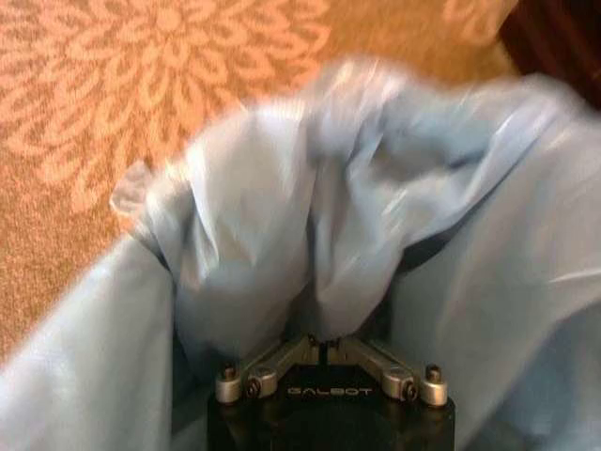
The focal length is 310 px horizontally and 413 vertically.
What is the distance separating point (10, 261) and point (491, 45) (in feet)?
2.115

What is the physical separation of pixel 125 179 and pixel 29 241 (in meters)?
0.108

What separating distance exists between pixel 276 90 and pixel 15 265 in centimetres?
32.9

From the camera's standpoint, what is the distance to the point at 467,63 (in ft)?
1.435

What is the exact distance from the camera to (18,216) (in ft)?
1.106

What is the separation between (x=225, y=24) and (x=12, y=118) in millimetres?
272

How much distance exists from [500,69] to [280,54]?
316mm

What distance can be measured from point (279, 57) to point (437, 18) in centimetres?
24.3

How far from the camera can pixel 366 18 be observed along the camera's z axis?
17.50 inches

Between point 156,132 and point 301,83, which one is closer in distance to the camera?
point 156,132

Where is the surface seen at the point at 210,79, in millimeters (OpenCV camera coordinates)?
(-123, -147, 399)

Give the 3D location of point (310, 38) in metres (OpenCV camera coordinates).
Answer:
(0.008, -0.201, 0.427)

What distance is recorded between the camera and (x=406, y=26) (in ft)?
1.462

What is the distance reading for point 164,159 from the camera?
369 millimetres

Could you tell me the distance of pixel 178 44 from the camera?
0.408 meters

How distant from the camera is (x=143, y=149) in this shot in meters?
0.368

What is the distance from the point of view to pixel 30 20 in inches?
15.73

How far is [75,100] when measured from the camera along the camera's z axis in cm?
37.7

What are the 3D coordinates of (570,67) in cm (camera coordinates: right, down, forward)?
(32.7, -15.0, 37.5)

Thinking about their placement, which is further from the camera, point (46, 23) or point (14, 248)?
point (46, 23)
